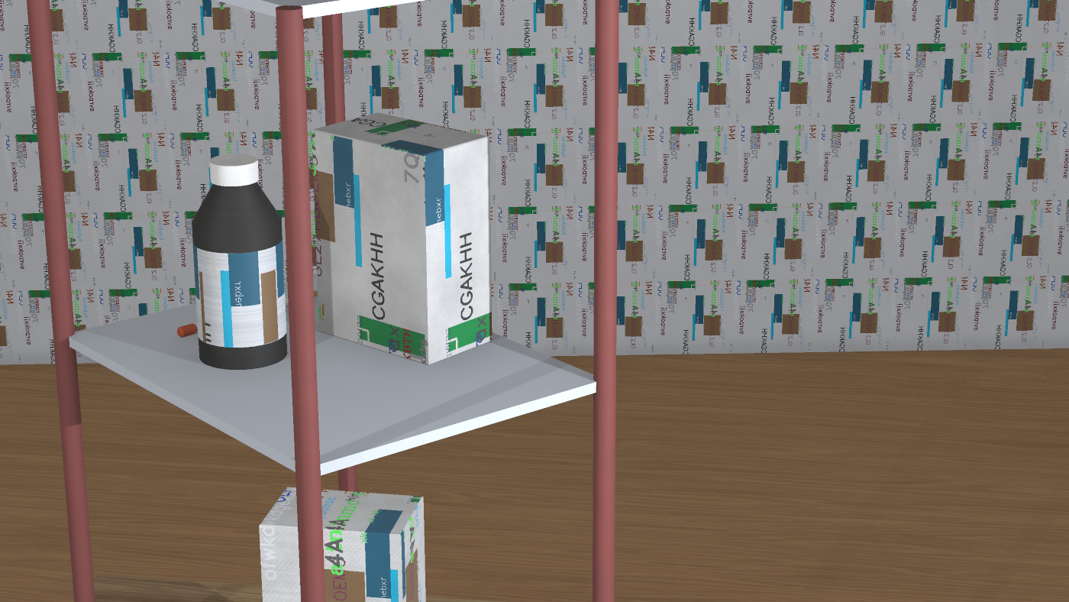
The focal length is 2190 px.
(1) which of the surface at x=617, y=512 and the bottle at x=239, y=270 does the camera see from farther away
Solution: The surface at x=617, y=512, it's more distant.
(2) Of the surface at x=967, y=494 and the box at x=403, y=236, which one is farther from the camera?
Solution: That would be the surface at x=967, y=494.
(3) What is the depth value of the surface at x=360, y=591? In meters, please. A rough figure will do.
Solution: I'd estimate 1.4m.
(4) In terms of distance to the camera, which is greater: the surface at x=406, y=90 or the surface at x=369, y=331?
Solution: It would be the surface at x=406, y=90.
(5) How far does the box at x=403, y=236 sit from the bottle at x=239, y=270? In meters, please. A rough figure will do.
Solution: I get 0.1m.
(6) What's the camera's distance to the surface at x=366, y=601? In meters, please. A rough figure will do.
Solution: It's 1.4m away.
(7) please estimate depth for the surface at x=400, y=462
In meters, please. A rough figure will do.
Solution: 3.8m.
